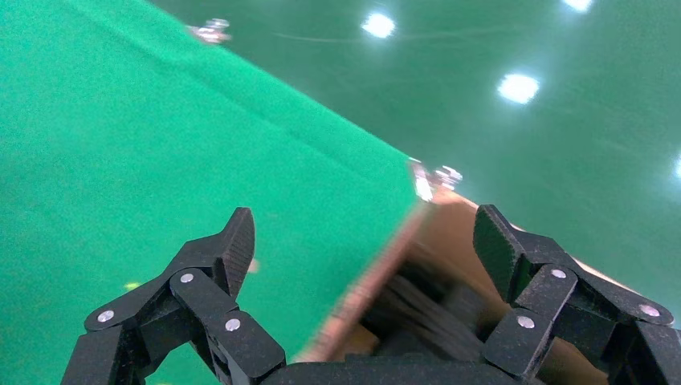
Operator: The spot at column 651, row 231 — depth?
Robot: Roughly 474 mm.
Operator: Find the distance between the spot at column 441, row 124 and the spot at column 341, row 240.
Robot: Roughly 239 mm.
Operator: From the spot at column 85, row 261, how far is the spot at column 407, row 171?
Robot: Roughly 491 mm.
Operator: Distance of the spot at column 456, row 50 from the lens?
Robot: Roughly 592 mm.
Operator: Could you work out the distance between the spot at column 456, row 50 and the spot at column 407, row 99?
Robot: Roughly 130 mm.
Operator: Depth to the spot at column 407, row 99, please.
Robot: Roughly 565 mm.
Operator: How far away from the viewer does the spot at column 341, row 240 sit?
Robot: Roughly 494 mm.
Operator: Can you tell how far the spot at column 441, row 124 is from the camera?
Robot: Roughly 546 mm.
